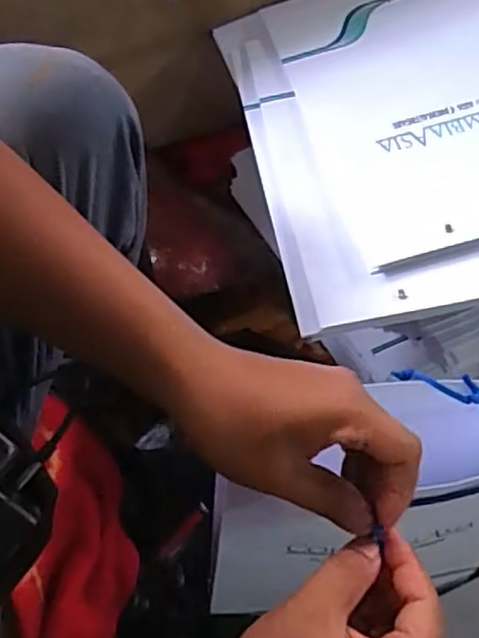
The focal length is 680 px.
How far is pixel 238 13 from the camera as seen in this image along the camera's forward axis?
0.708 m

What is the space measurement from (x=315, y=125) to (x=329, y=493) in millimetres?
387

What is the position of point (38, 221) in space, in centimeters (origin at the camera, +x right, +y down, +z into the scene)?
(-10.8, -5.3, 36.7)

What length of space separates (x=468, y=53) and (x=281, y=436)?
1.511ft

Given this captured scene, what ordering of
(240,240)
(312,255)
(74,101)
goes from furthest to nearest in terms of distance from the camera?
(240,240), (312,255), (74,101)

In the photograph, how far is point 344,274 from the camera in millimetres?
555

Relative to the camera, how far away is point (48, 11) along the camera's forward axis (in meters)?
0.627

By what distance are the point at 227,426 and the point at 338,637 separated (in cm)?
11.6

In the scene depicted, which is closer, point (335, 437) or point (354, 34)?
point (335, 437)

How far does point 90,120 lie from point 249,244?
431mm

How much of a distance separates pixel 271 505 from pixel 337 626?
14.2 centimetres

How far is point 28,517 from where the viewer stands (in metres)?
0.393

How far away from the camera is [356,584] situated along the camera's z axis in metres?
0.353

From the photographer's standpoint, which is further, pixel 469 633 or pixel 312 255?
pixel 469 633

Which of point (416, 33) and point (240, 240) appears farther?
point (240, 240)

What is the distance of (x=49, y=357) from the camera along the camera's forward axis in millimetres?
485

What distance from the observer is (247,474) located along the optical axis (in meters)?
0.372

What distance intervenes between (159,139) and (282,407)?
23.85 inches

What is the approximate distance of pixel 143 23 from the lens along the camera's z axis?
2.185 ft

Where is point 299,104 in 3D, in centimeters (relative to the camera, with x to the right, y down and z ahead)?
(6.0, -21.2, 65.4)

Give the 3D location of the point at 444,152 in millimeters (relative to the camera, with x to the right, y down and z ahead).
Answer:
(186, -151, 602)

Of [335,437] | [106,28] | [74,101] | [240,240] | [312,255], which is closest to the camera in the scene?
[335,437]

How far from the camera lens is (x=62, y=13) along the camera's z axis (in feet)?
2.074
